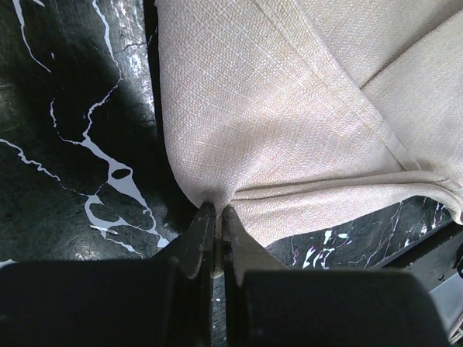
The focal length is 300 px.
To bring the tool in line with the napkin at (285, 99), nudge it right.
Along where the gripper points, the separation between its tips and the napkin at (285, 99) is 3.7 centimeters.
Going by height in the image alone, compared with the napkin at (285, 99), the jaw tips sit lower.
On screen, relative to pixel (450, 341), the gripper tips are higher.
